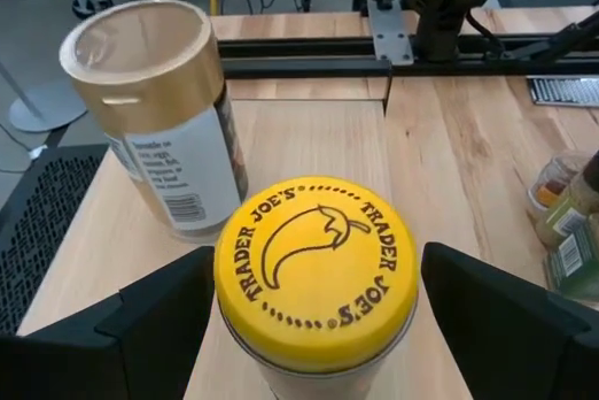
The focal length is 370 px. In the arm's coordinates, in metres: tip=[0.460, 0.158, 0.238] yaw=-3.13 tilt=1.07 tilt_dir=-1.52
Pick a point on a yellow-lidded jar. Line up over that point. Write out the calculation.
Yellow-lidded jar: pixel (317, 271)
Where the gripper would land: (325, 261)
Gap right in the picture ≈ -0.003 m
Gap up in the picture ≈ -0.017 m
Picture right, in the arm's axes = (cos(yaw), sin(yaw)) = (cos(-3.13), sin(-3.13)) = (-1.000, -0.012)
Picture up, in the arm's axes = (-sin(yaw), cos(yaw)) = (0.012, -1.000)
Move = gap right * picture right + gap up * picture up = -0.003 * (-1.000, -0.012) + (-0.017) * (0.012, -1.000) = (0.003, 0.017) m
Target = tip + move = (0.460, 0.158) + (0.003, 0.017) = (0.463, 0.175) m
Distance to move = sqrt(0.003^2 + 0.017^2) = 0.017 m
Lined up before moving (within 0.02 m)? 0.017 < 0.02, so yes
